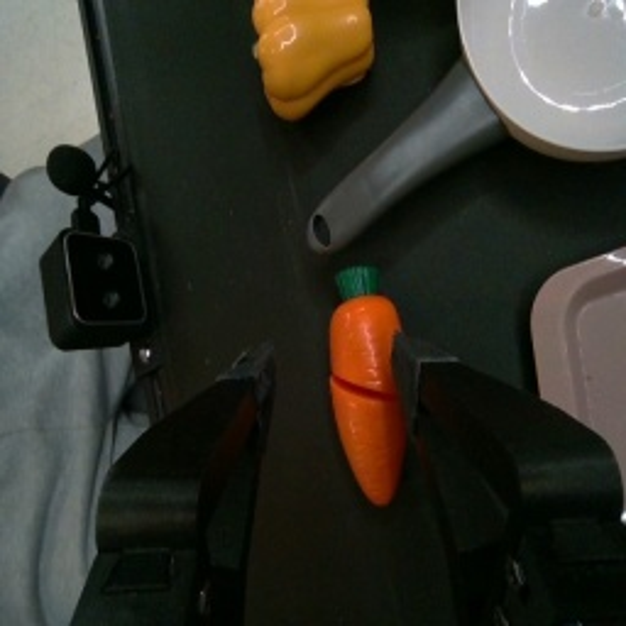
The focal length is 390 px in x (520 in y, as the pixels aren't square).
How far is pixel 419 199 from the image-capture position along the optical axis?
0.19 m

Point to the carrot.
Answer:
[365,402]

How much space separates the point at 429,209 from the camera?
0.18 metres

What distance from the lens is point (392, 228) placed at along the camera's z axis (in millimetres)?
191

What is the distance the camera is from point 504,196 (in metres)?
0.17

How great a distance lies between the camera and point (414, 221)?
18.7 cm
